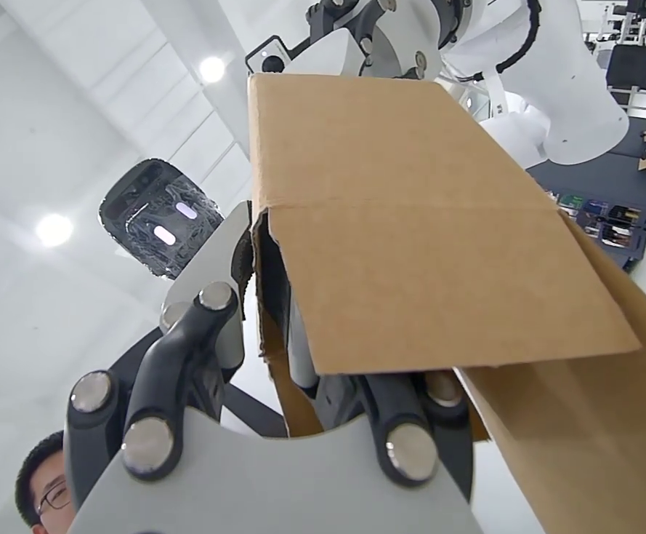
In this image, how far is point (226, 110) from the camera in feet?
12.55

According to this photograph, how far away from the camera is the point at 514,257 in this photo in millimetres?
95

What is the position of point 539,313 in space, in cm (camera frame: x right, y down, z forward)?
(5.0, 1.1, 8.9)

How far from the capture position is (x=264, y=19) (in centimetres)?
384.9

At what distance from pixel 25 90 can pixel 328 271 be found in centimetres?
401.0

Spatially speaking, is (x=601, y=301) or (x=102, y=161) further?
(x=102, y=161)

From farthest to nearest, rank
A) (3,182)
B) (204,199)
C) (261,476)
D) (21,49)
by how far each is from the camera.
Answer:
(3,182) → (21,49) → (204,199) → (261,476)

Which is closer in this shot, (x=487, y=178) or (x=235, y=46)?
(x=487, y=178)

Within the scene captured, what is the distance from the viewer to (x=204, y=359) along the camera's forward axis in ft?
0.27

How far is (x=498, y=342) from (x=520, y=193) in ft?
0.16

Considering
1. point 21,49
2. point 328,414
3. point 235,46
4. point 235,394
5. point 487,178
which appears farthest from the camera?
point 235,46

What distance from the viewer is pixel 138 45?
290.1cm

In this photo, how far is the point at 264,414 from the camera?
1.255 ft

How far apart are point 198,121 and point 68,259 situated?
6.340 ft

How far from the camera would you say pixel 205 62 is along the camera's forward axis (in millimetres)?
3471

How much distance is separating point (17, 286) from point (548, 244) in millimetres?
4387

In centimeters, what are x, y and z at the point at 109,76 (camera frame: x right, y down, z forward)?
(-201.0, -173.8, 282.7)

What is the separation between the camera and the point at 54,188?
300.7cm

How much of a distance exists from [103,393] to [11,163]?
4.03 metres

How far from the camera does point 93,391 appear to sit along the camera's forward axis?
0.07 metres

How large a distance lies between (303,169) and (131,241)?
483 mm

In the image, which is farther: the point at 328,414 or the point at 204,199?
the point at 204,199

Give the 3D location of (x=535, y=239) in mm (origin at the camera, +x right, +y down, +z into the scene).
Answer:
(57, -7, 99)
